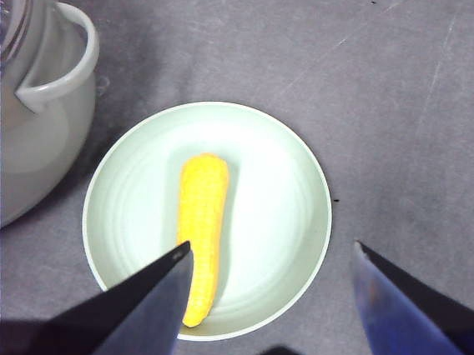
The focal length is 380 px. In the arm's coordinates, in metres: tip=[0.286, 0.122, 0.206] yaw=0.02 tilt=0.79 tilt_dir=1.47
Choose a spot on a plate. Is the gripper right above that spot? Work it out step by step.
Plate: pixel (275, 221)
Spot straight below the gripper: (244, 302)
Gap right in the image ~ 0.025 m
Gap up in the image ~ 0.070 m
Image right, in the arm's axes = (cos(yaw), sin(yaw)) = (cos(0.02), sin(0.02)) = (1.000, 0.020)
Image up, in the arm's axes = (-sin(yaw), cos(yaw)) = (-0.020, 1.000)
Move = gap right * image right + gap up * image up = 0.025 * (1.000, 0.020) + 0.070 * (-0.020, 1.000) = (0.024, 0.071) m
Target = tip + move = (0.286, 0.122) + (0.024, 0.071) = (0.310, 0.193) m
Distance to move = sqrt(0.024**2 + 0.071**2) = 0.075 m
Lined up (within 0.02 m)? 0.075 >= 0.02, so no
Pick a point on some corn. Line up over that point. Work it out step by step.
Corn: pixel (204, 230)
Spot straight below the gripper: (244, 302)
Gap right in the image ~ -0.034 m
Gap up in the image ~ 0.050 m
Image right, in the arm's axes = (cos(yaw), sin(yaw)) = (cos(0.02), sin(0.02)) = (1.000, 0.020)
Image up, in the arm's axes = (-sin(yaw), cos(yaw)) = (-0.020, 1.000)
Move = gap right * image right + gap up * image up = -0.034 * (1.000, 0.020) + 0.050 * (-0.020, 1.000) = (-0.035, 0.049) m
Target = tip + move = (0.286, 0.122) + (-0.035, 0.049) = (0.251, 0.171) m
Distance to move = sqrt((-0.035)**2 + 0.049**2) = 0.060 m
Already lined up (within 0.02 m)? 0.060 >= 0.02, so no
